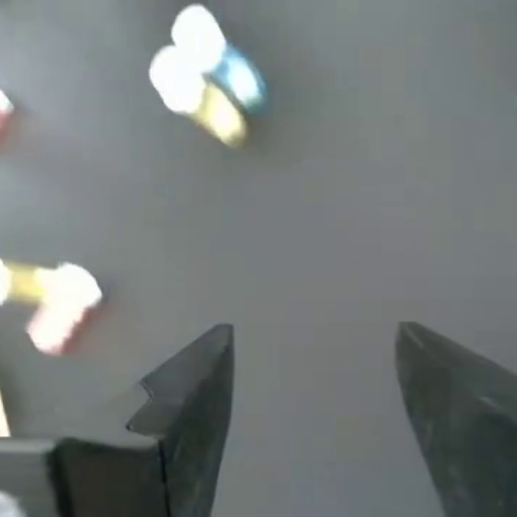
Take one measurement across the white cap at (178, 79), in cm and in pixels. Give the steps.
Physical span: about 2.5 cm
Edges: (160, 95), (192, 68)
Span in the image = sqrt((192 - 160)^2 + (95 - 68)^2) = 42 px
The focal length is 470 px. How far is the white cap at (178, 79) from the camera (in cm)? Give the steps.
Distance from the camera = focal length * physical span / span in the image = 470 * 2.5 / 42 = 28.0 cm
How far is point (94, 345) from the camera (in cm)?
35.4
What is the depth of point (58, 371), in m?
0.369
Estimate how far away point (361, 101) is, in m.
0.283
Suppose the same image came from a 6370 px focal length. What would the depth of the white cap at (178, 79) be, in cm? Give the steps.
Distance from the camera = focal length * physical span / span in the image = 6370 * 2.5 / 42 = 379.2 cm
